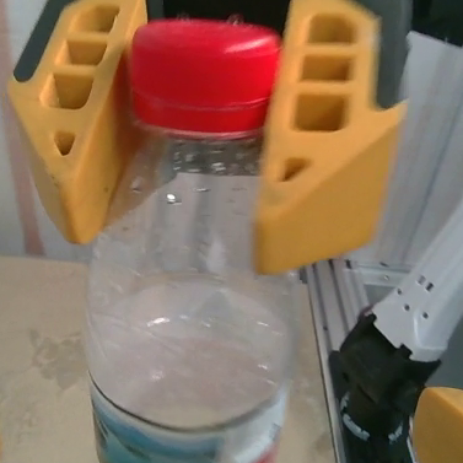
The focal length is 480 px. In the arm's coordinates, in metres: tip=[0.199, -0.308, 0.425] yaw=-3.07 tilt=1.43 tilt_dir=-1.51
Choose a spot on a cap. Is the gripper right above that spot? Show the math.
Cap: pixel (204, 63)
Where the gripper would land: below the picture
Gap right in the picture: about -0.001 m
Gap up in the picture: about 0.038 m
Picture right, in the arm's axes = (cos(yaw), sin(yaw)) = (cos(-3.07), sin(-3.07)) = (-0.997, -0.072)
Picture up, in the arm's axes = (-sin(yaw), cos(yaw)) = (0.072, -0.997)
Move = gap right * picture right + gap up * picture up = -0.001 * (-0.997, -0.072) + 0.038 * (0.072, -0.997) = (0.004, -0.038) m
Target = tip + move = (0.199, -0.308) + (0.004, -0.038) = (0.203, -0.346) m
Length of the move = sqrt(0.004^2 + (-0.038)^2) = 0.038 m
Lined up (within 0.02 m)? 0.038 >= 0.02, so no
